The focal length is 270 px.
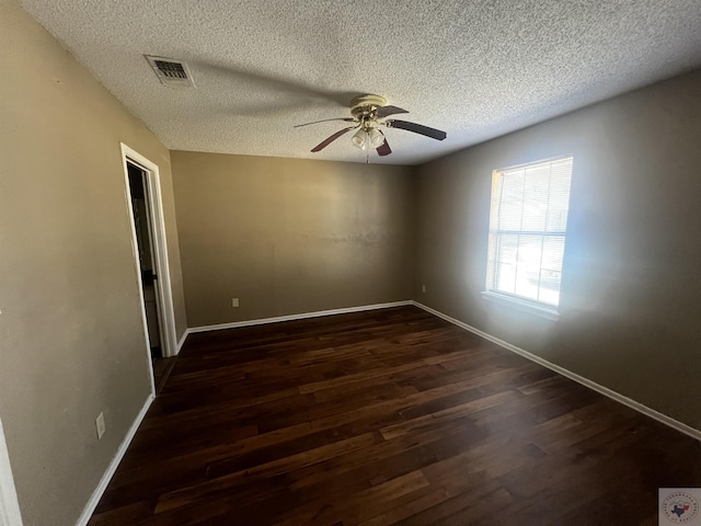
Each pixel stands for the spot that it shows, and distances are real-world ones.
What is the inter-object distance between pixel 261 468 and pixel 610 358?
8.97 ft

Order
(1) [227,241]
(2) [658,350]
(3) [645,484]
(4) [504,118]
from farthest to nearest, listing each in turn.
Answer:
(1) [227,241] > (4) [504,118] > (2) [658,350] > (3) [645,484]

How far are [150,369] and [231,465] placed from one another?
44.6 inches

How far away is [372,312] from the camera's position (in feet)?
14.4

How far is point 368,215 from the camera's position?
14.3 feet

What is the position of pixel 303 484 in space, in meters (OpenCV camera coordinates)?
(-0.26, 1.22, 1.49)

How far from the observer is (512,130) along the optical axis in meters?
2.82

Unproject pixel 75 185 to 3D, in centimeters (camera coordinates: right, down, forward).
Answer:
(-141, -39, 139)

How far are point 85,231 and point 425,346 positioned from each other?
306 centimetres

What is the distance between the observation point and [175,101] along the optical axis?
2027 mm

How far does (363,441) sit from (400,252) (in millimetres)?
3254

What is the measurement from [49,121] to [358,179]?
11.1 ft

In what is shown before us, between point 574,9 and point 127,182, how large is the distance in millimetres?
2775

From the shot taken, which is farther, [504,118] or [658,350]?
[504,118]

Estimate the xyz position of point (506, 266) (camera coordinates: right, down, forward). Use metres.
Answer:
(1.82, 0.04, 3.17)

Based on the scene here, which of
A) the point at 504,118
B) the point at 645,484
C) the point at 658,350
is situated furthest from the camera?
the point at 504,118

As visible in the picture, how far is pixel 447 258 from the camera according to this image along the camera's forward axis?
157 inches

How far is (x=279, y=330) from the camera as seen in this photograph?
3682 mm

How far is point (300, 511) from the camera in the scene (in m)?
1.35

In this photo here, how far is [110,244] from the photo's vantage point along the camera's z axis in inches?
66.4

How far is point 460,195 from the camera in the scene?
3645 mm

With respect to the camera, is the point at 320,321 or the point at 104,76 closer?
the point at 104,76
